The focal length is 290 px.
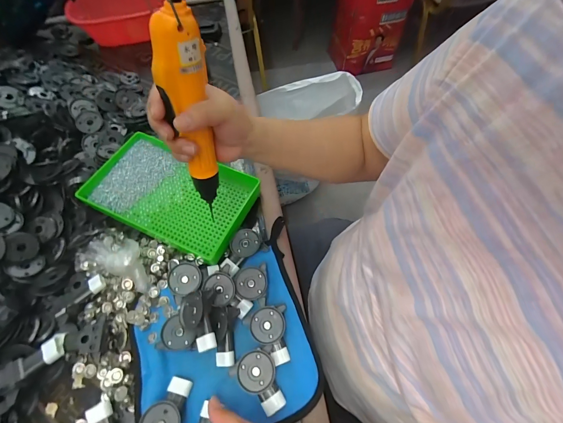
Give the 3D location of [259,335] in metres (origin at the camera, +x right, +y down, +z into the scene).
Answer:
(-0.027, 0.148, 0.341)

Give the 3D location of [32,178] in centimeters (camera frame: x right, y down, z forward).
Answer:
(-37.1, -4.9, 42.5)

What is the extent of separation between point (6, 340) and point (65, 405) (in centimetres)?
10.4

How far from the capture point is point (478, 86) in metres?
0.222

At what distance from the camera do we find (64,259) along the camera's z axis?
42.0 centimetres

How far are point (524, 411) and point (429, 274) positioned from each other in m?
0.104

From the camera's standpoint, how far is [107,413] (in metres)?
0.313

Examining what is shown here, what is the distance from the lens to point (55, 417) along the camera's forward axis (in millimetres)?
330

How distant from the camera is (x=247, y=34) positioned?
166.8 centimetres

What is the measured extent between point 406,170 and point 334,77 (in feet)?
1.926

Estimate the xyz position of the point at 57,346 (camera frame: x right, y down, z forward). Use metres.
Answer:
(-0.266, 0.160, 0.338)

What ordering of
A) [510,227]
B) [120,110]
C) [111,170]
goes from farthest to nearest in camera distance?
[120,110]
[111,170]
[510,227]

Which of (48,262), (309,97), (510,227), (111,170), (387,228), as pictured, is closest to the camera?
(510,227)

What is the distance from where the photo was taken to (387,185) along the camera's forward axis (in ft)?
1.094

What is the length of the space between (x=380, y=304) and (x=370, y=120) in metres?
0.226

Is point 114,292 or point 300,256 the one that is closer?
point 114,292

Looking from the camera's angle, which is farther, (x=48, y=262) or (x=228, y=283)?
(x=48, y=262)

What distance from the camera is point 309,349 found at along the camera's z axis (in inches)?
13.57

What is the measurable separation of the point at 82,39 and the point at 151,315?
76.5cm

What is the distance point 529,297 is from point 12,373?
1.646 feet

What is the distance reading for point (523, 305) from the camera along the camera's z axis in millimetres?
188

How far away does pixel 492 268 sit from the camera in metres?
0.210

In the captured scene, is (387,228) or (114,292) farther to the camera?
(114,292)
